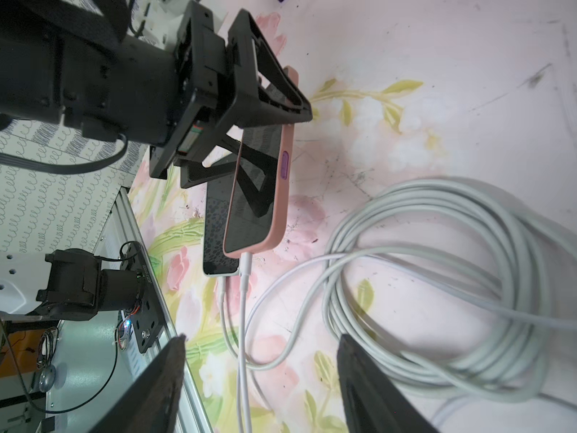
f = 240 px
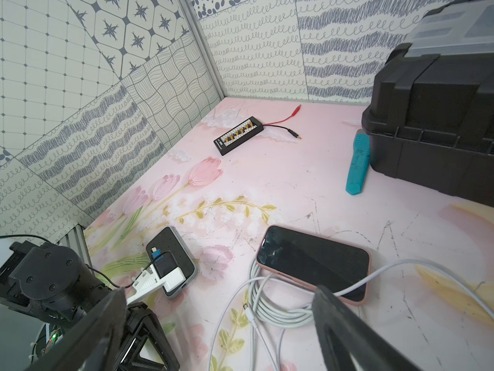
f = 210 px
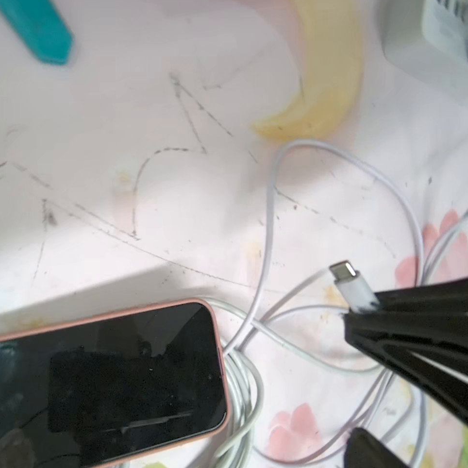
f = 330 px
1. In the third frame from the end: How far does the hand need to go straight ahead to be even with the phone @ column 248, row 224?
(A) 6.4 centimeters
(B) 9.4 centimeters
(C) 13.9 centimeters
B
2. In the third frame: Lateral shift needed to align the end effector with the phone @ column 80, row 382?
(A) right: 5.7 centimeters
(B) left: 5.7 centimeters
B
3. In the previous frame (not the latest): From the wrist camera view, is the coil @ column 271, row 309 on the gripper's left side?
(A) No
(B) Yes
A
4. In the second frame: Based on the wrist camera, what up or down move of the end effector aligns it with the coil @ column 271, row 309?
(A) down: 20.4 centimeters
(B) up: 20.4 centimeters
A
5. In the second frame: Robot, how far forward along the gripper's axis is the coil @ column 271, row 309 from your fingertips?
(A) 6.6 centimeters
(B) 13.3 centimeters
B
